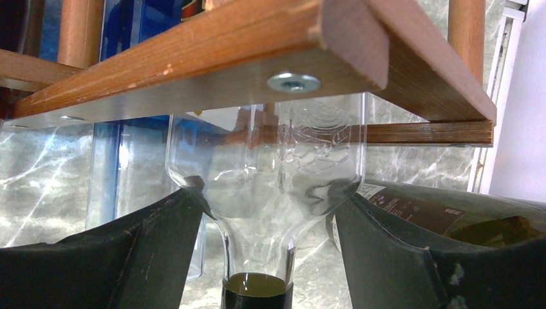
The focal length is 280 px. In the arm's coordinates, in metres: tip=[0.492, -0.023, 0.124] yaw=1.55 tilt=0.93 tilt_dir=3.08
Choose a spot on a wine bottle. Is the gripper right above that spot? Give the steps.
Wine bottle: pixel (482, 220)
Going straight down, the gripper lands at: (267, 188)
Error right in the picture ~ 0.077 m
Error up in the picture ~ -0.008 m
Picture right, in the arm's axes = (cos(yaw), sin(yaw)) = (cos(1.55), sin(1.55)) = (0.021, 1.000)
Picture up, in the arm's axes = (-sin(yaw), cos(yaw)) = (-1.000, 0.021)
Move = error right * picture right + error up * picture up = 0.077 * (0.021, 1.000) + (-0.008) * (-1.000, 0.021) = (0.010, 0.077) m
Target = tip + move = (0.492, -0.023) + (0.010, 0.077) = (0.502, 0.054) m
Distance to move = sqrt(0.010**2 + 0.077**2) = 0.078 m
Lined up (within 0.02 m)? 0.078 >= 0.02, so no
